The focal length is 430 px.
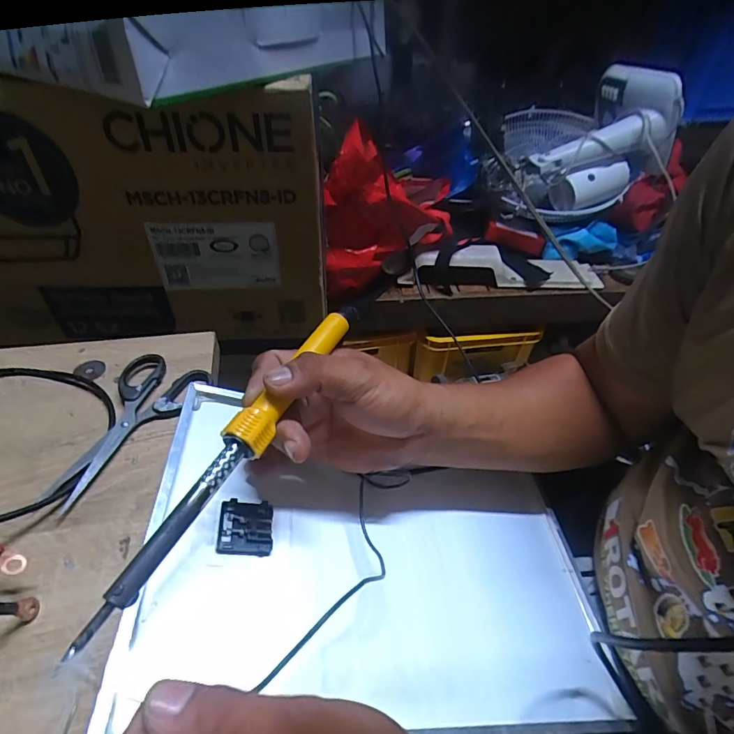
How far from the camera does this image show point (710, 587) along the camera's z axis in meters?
0.267

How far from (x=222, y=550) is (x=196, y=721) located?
0.131 metres

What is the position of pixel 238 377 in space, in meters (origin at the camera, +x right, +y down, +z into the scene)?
(-0.202, 0.017, 0.679)

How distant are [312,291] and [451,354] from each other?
686mm

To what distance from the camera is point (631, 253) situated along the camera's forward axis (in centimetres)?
117.2

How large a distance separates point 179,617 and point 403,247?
0.911m

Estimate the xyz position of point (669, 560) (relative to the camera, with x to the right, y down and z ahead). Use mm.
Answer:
(198, 127, 284)

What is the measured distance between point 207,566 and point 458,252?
0.955 meters

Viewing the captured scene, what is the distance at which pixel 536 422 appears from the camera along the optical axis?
0.361 m

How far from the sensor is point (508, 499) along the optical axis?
0.416 m

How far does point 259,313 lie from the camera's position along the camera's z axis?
1.994 feet

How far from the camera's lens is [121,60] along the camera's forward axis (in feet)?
1.077

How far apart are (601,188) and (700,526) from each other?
1.021 metres

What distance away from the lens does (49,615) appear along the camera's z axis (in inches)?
9.74

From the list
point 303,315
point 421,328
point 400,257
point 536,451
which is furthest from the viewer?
point 421,328

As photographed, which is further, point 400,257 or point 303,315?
point 400,257

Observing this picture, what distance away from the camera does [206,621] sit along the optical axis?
251 mm

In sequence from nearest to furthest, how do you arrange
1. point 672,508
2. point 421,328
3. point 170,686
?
point 170,686
point 672,508
point 421,328

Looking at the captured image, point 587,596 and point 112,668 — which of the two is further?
point 587,596

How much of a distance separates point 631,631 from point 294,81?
21.80 inches

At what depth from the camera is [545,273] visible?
1.111 m

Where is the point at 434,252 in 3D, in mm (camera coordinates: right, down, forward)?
(167, -282, 1074)

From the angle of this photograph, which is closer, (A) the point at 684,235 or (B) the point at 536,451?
(A) the point at 684,235
